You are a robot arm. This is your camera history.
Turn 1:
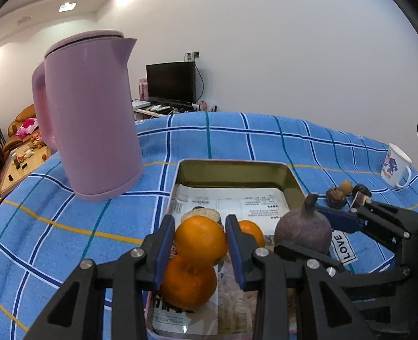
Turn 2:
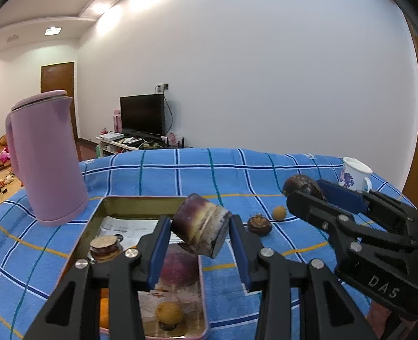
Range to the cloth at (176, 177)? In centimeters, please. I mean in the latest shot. 35.6 cm
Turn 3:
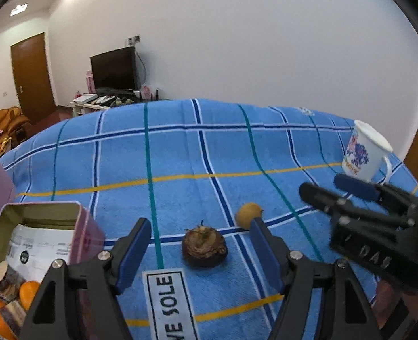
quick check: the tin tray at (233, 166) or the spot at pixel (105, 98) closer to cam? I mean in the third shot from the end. the spot at pixel (105, 98)
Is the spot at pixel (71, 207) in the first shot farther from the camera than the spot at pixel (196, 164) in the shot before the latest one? no
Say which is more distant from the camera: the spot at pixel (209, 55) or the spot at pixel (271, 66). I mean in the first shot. the spot at pixel (209, 55)
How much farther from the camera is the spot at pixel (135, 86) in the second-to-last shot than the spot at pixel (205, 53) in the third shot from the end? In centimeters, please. 45.5 cm
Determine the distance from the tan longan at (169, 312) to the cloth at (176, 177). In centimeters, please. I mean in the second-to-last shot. 26.8 cm
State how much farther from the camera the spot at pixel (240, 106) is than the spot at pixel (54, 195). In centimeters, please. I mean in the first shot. 129.3 cm
